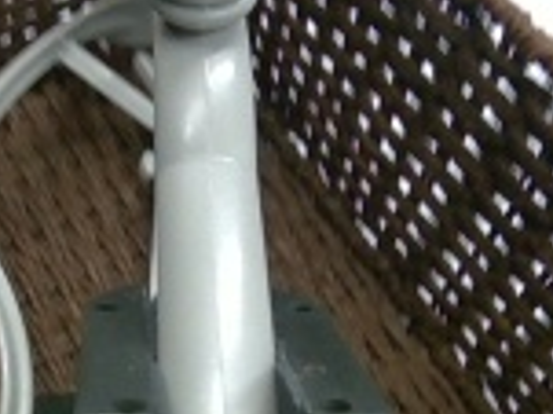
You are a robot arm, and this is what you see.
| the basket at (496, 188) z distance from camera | 0.260 m. |
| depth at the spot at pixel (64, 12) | 0.327 m. |
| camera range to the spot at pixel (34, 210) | 0.290 m. |
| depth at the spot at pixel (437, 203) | 0.282 m. |
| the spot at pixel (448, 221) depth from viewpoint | 0.280 m. |
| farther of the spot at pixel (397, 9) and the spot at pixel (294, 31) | The spot at pixel (294, 31). |
